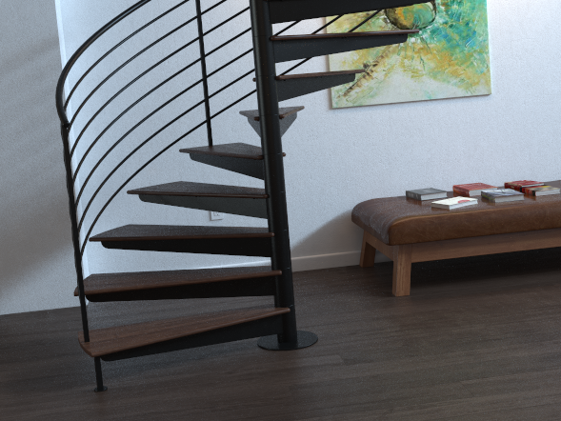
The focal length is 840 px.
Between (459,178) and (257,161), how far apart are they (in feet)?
6.88

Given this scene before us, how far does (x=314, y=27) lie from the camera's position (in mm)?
5468

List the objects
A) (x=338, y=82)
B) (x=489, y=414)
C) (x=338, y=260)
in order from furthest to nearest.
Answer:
(x=338, y=260)
(x=338, y=82)
(x=489, y=414)

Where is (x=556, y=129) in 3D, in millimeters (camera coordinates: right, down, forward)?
(1885, -558, 5809)

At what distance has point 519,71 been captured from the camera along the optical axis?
225 inches

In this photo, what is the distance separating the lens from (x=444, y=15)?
5.57m

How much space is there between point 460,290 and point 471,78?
1.58 meters

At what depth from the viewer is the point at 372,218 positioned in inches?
202

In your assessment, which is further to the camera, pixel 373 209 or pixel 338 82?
pixel 373 209

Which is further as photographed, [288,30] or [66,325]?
[288,30]

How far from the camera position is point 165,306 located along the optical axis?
5.04 metres

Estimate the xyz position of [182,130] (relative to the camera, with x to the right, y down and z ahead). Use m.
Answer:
(-0.64, -0.52, 5.44)

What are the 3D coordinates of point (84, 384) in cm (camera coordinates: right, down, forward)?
(-88, 78, 380)

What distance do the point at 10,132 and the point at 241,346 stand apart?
1991mm

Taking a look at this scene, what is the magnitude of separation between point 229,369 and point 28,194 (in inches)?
76.3

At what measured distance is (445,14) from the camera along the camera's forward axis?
18.3 feet

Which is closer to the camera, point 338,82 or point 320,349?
point 320,349

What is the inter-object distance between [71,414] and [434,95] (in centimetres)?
329

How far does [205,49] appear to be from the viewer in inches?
212

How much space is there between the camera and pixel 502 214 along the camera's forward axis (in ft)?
16.0

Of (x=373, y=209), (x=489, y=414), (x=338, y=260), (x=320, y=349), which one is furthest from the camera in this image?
(x=338, y=260)

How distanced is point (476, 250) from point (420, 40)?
152 centimetres

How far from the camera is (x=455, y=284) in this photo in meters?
5.03
